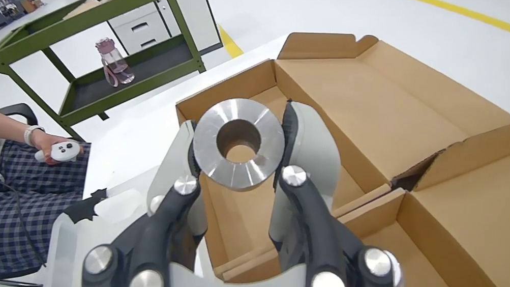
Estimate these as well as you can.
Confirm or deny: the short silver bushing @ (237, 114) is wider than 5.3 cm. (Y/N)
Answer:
N
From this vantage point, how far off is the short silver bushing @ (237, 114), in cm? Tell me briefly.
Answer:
Somewhere near 11.0 cm.
